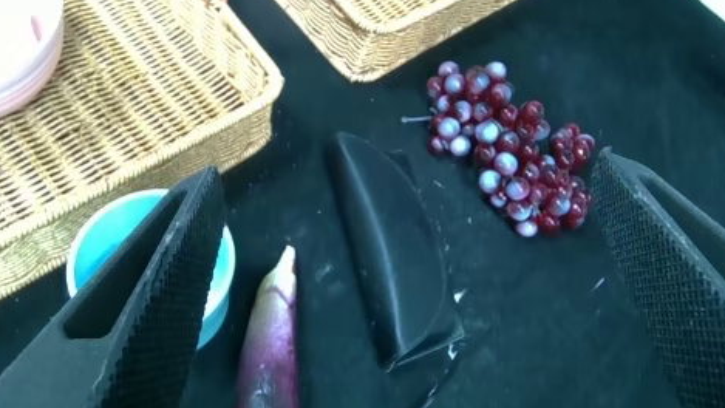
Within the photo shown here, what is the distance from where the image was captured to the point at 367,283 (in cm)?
35.5

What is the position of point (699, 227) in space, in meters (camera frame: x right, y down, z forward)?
(0.065, 0.005, 0.094)

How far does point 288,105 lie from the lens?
1.402 ft

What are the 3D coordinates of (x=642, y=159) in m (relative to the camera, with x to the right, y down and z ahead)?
(0.289, -0.046, 0.510)

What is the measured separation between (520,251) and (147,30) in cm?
36.4

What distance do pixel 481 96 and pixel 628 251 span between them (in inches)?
13.00

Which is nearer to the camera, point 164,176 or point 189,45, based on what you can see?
point 164,176

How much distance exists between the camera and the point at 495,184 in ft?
1.33

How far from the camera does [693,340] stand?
89 millimetres

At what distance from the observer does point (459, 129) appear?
42.3cm

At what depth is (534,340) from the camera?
390 millimetres

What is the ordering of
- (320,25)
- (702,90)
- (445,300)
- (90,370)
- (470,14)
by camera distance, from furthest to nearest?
1. (702,90)
2. (470,14)
3. (320,25)
4. (445,300)
5. (90,370)

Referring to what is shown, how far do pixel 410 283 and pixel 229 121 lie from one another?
164 millimetres

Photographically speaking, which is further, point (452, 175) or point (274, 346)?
point (452, 175)

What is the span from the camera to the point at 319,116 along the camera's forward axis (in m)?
0.43

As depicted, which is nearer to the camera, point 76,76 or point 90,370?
point 90,370

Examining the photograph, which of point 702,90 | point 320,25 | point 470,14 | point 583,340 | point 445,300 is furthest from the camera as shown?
point 702,90

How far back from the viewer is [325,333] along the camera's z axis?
35.2cm

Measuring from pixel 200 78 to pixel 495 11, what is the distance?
33.3cm

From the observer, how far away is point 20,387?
0.225 ft

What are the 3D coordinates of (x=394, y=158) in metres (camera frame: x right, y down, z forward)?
(0.028, -0.040, 0.432)

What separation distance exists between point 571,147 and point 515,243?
0.350 feet

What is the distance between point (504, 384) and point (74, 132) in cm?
36.3
